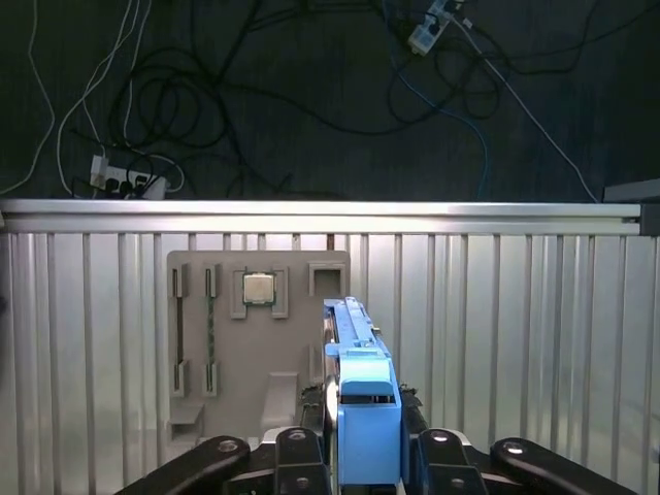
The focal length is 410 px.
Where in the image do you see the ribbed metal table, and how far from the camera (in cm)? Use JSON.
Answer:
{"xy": [515, 329], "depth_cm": 49.0}

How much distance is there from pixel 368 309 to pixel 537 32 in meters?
1.287

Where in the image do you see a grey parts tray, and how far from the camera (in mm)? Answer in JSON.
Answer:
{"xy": [259, 360], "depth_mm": 468}

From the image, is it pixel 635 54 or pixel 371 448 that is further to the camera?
pixel 635 54

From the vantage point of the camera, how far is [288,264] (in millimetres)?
465

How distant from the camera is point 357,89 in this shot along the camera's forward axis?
1.275 metres

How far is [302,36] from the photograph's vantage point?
4.119 ft

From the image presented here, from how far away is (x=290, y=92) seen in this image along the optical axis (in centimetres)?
126.4

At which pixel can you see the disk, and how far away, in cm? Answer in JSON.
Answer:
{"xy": [351, 329], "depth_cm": 18.5}

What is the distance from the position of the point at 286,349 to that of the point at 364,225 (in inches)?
6.65

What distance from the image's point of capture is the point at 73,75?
4.100 ft

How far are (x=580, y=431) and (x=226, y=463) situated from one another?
0.549 metres

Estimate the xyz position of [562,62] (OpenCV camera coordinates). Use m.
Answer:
(0.753, -0.616, 1.306)

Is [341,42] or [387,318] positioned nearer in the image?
[387,318]

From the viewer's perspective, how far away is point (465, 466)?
0.317 feet

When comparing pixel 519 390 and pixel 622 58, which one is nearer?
pixel 519 390

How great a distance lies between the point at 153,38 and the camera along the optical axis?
4.085ft

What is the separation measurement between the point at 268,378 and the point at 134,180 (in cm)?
100.2

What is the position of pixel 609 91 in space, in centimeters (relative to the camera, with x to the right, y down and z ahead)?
(91.6, -52.7, 131.8)

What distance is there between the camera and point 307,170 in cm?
127.9
